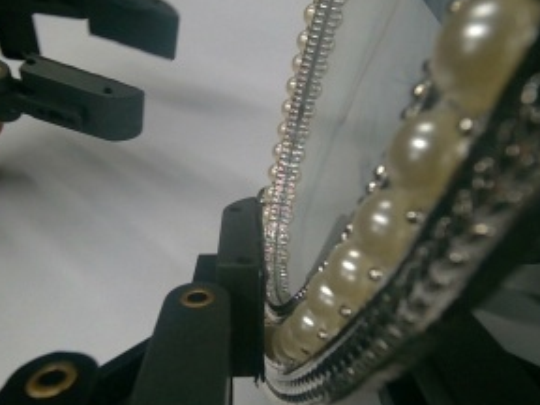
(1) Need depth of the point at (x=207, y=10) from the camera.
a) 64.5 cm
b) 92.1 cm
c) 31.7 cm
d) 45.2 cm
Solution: c) 31.7 cm
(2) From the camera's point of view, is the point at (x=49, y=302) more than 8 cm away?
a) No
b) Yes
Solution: b) Yes
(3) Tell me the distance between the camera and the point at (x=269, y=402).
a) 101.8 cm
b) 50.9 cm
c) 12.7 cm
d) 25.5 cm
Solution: c) 12.7 cm
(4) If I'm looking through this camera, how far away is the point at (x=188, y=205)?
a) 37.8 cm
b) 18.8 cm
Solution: b) 18.8 cm
